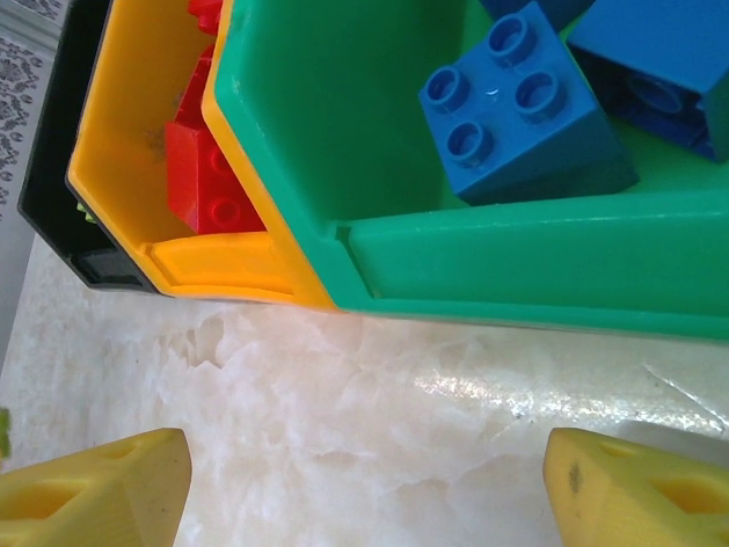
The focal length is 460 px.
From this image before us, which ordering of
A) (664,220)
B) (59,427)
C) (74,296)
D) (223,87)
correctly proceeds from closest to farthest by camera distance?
(664,220), (223,87), (59,427), (74,296)

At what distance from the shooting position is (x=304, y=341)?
0.609 ft

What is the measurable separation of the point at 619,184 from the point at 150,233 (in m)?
0.178

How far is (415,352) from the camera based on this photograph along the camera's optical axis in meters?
0.147

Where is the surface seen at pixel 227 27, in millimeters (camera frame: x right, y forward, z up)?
(-31, 104, 56)

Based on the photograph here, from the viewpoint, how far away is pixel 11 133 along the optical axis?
2.093 ft

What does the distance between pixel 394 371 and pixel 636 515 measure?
3.63 inches

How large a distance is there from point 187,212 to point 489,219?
0.333 ft

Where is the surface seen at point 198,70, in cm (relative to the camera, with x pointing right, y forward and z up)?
(-6.8, 18.7, 8.3)

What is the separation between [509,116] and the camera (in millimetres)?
91

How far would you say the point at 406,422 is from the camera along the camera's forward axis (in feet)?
0.471

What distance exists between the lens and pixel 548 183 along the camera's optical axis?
95 mm

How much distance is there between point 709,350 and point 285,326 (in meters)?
0.147

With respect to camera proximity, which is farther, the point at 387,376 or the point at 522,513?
the point at 387,376

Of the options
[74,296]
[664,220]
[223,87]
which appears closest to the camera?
[664,220]

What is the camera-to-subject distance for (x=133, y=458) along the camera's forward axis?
0.248 ft

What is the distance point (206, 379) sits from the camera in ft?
0.761

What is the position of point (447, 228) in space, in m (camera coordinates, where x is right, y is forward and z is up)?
(0.016, 0.089, 0.009)

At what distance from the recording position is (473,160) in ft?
0.298

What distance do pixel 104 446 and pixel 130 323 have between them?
10.43 inches

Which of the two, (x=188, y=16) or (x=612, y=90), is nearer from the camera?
(x=612, y=90)

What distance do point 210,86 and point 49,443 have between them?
41.9 cm

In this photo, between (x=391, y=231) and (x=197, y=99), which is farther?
(x=197, y=99)
